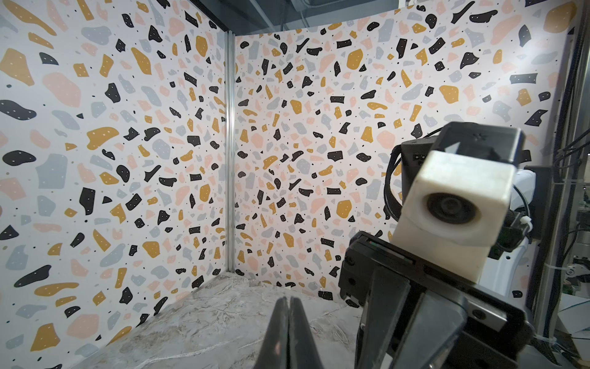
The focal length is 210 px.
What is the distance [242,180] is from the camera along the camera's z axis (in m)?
0.92

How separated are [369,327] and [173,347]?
0.60 meters

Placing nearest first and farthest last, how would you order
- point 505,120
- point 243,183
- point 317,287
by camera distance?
point 505,120 < point 317,287 < point 243,183

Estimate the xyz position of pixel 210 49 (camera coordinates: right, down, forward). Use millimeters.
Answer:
(-308, -520, 791)

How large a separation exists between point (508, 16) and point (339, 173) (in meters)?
0.61

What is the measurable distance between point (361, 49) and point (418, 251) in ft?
2.63

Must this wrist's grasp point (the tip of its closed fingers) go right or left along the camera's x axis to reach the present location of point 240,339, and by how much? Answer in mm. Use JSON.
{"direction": "left", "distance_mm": 132}

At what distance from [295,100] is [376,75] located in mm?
300

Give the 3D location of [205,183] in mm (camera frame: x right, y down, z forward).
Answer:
(-334, -40, 808)

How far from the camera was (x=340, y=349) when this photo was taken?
52.3cm

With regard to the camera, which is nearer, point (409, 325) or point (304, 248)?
point (409, 325)

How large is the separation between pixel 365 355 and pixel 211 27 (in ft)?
3.34

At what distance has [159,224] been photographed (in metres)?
0.65

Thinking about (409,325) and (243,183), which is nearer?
(409,325)

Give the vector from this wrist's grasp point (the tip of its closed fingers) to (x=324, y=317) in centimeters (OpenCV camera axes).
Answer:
(10.5, 30.3, 54.4)

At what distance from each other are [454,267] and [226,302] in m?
0.72

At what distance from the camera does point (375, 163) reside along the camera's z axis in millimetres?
722

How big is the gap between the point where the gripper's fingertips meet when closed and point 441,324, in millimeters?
80

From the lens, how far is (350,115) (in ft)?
2.46

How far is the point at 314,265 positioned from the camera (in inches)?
31.90

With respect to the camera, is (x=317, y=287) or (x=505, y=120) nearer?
(x=505, y=120)

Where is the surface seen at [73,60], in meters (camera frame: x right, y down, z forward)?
(-0.475, -0.275, 0.450)

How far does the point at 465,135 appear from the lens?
0.09 m

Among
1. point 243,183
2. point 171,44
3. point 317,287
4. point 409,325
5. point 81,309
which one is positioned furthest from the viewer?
point 243,183

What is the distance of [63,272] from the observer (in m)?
0.45

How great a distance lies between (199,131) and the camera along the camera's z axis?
767 millimetres

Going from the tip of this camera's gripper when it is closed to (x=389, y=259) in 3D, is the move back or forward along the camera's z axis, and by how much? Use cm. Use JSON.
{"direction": "forward", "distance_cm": 4.3}
